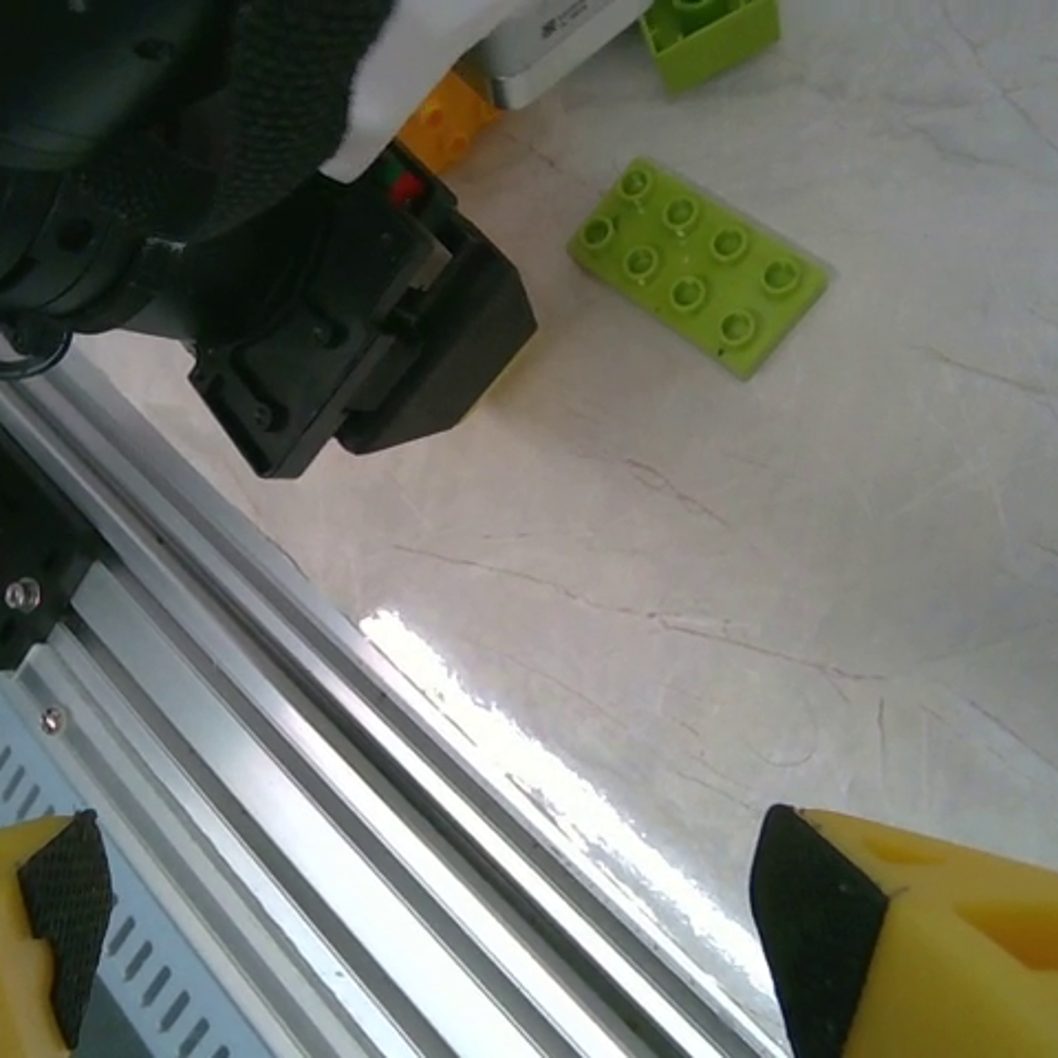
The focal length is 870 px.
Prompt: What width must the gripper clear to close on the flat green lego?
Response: Maybe 3.4 centimetres.

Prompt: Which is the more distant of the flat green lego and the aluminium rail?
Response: Farther: the aluminium rail

